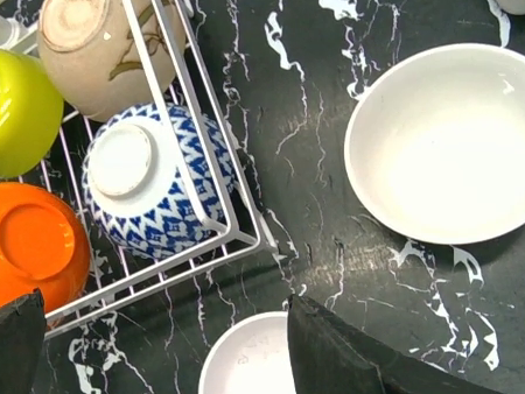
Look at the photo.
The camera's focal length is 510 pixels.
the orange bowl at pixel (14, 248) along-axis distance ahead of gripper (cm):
13
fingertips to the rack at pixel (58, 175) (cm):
36
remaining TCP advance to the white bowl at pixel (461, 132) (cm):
18
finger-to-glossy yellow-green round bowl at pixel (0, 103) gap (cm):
31
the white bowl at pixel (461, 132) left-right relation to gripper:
right
